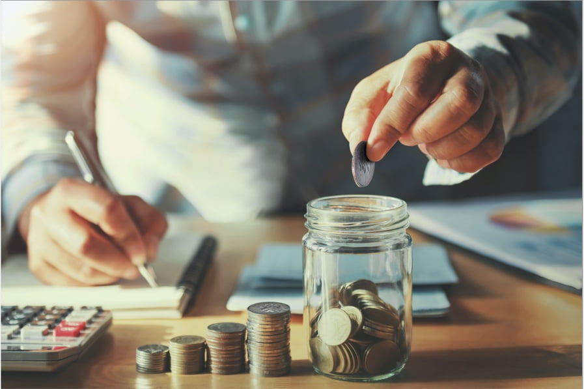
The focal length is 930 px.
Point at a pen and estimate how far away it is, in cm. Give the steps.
Pixel: (104, 182)
Opposite edges: (68, 131), (156, 286)
Size in pixels = √((156 - 68)² + (286 - 131)²) = 178 px
True size ≈ 14.1 cm
Distance from the camera = focal length · true size / size in pixels = 930 · 14.1 / 178 = 73.7 cm
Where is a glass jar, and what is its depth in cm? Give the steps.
Pixel: (357, 286)
Opposite edges: (356, 195), (360, 380)
Size in pixels = √((360 - 356)² + (380 - 195)²) = 185 px
True size ≈ 11.6 cm
Distance from the camera = focal length · true size / size in pixels = 930 · 11.6 / 185 = 58.3 cm
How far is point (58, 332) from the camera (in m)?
0.60
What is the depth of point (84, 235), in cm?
69.9
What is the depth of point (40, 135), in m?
0.79
